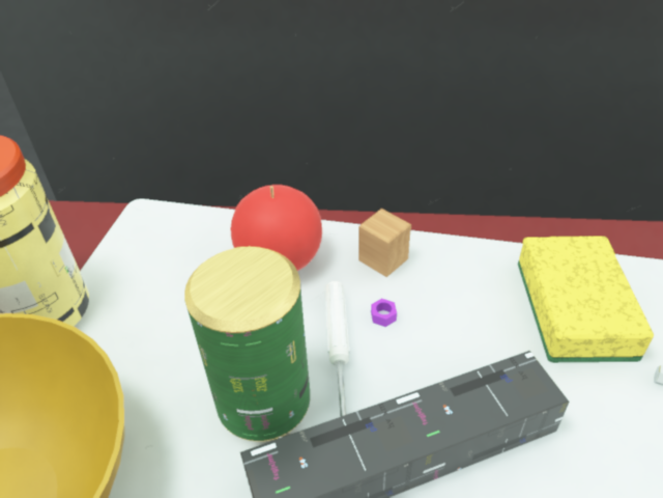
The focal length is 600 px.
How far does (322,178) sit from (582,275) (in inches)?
22.54

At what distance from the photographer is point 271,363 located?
1.131ft

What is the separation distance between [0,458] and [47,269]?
5.04 inches

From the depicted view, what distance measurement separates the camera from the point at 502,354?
0.448m

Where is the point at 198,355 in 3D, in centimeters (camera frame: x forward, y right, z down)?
(45.5, -10.1, 8.0)

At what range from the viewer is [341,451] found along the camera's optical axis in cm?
35.4

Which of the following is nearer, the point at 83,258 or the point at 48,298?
the point at 48,298

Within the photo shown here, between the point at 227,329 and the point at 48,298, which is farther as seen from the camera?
the point at 48,298

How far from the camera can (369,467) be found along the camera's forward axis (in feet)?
1.138

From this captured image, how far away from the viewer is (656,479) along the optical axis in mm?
375

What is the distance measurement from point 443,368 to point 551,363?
79 mm

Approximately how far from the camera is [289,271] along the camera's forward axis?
1.133 feet

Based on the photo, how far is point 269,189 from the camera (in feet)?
1.603

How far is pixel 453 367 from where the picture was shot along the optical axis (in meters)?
0.440

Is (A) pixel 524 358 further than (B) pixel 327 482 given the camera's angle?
Yes

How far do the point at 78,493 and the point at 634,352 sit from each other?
0.385m

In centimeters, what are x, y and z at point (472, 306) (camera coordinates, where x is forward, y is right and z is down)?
(48.3, 11.4, 4.6)
